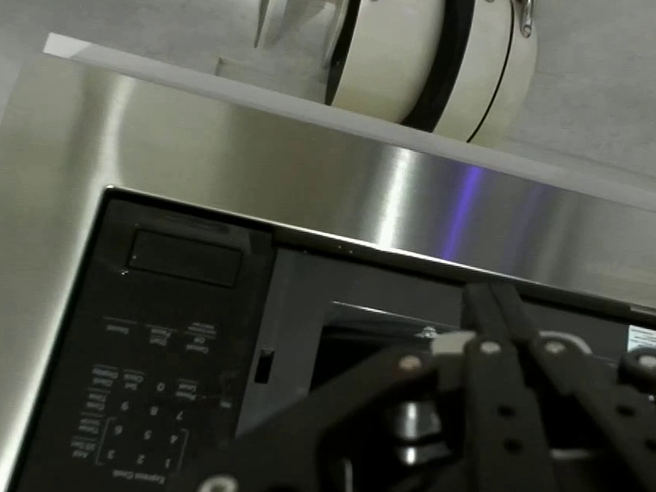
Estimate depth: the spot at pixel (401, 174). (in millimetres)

397

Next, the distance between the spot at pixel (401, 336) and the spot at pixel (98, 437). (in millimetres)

199

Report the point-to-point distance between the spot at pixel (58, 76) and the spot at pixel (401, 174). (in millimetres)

227

